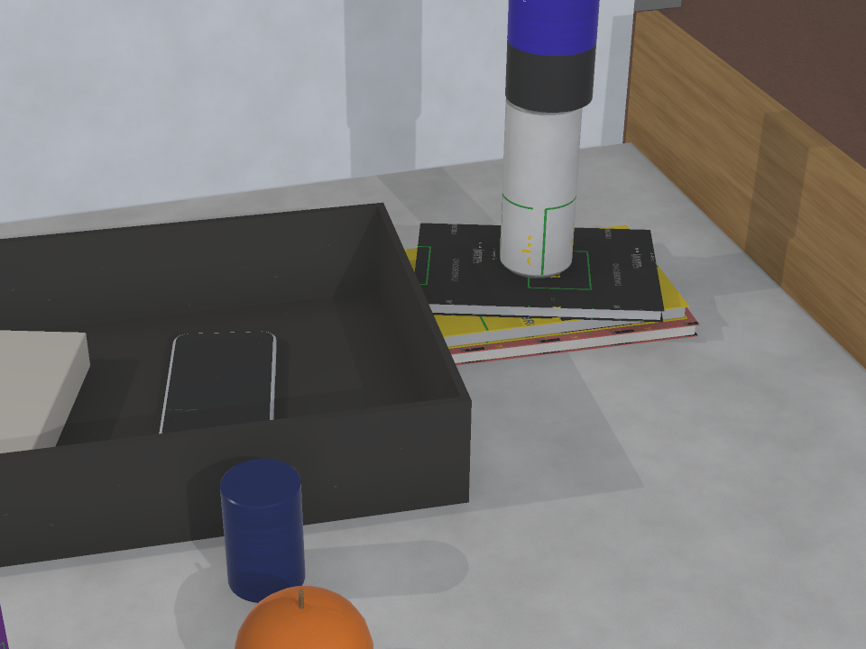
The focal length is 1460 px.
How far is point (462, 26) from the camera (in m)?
1.288
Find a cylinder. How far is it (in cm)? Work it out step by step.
Location: (262, 528)
Opposite edges: (224, 532), (302, 528)
Size in the image = sqrt((302 - 224)^2 + (532 - 528)^2) = 78 px
True size: about 4.2 cm
Depth = focal length * true size / size in the image = 1460 * 4.2 / 78 = 78.6 cm
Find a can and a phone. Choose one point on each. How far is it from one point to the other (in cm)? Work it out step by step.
Can: at (538, 190), depth: about 101.3 cm
Phone: at (219, 380), depth: about 97.3 cm
Gap across the image: about 25.3 cm
Depth gap = 101.3 - 97.3 = 4.0 cm
Total distance = sqrt(gap across the image^2 + depth gap^2) = sqrt(25.3^2 + 4.0^2) = 25.6 cm
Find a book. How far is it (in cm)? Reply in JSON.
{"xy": [578, 292], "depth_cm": 103.7}
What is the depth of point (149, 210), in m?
1.208
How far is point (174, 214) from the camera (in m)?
1.203
